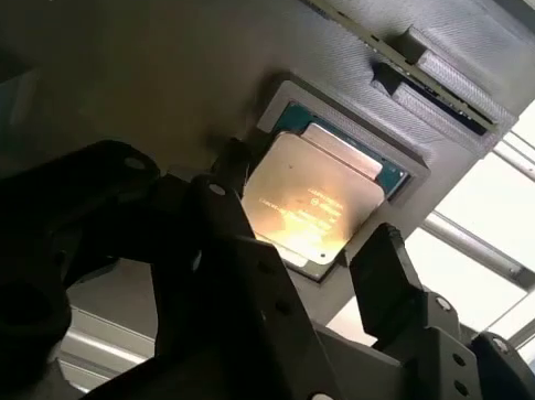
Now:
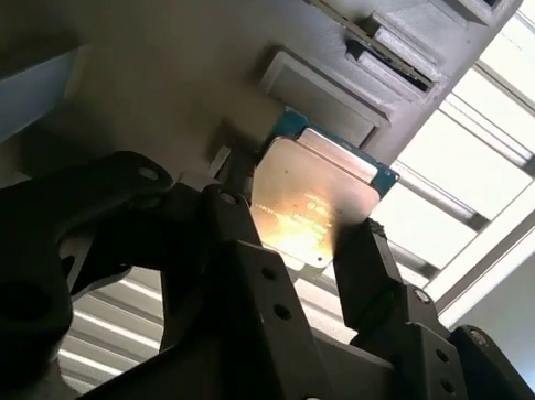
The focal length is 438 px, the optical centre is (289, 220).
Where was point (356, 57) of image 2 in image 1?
[391, 91]
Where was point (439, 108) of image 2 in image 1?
[492, 150]
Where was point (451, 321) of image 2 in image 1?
hidden
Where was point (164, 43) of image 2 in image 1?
[133, 69]
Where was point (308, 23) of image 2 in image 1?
[322, 42]
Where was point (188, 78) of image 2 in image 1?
[165, 113]
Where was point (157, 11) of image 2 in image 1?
[121, 27]
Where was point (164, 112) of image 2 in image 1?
hidden
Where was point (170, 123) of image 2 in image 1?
hidden
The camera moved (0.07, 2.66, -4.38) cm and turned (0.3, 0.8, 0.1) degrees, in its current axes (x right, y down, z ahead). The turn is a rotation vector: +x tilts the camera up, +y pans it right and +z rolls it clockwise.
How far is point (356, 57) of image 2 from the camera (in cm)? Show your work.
Match in image 1: (391, 91)
Lens distortion: small
Without the rotation = (391, 91) rotated by (-0.3, -0.8, -0.1) degrees = (384, 94)
Disparity in y = 94 - 57 = 37 px
Pixels from centre = 94 - 220 = -126 px
Depth = (focal length * move down - pixels from centre * move ahead) / disparity = (438 * 2.66 - (-126) * (-4.38)) / 37 = (1165.08 - 551.88) / 37 = 613.2 / 37 = 16.6 cm
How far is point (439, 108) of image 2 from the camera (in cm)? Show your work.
Match in image 1: (492, 150)
Lens distortion: small
Without the rotation = (492, 150) rotated by (-0.3, -0.8, -0.1) degrees = (484, 152)
Disparity in x = 484 - 439 = 45 px
Pixels from centre = 484 - 289 = 195 px
Depth = (focal length * move right - pixels from centre * move ahead) / disparity = (438 * 0.07 - 195 * (-4.38)) / 45 = (30.66 - (-854.1)) / 45 = 884.76 / 45 = 19.7 cm
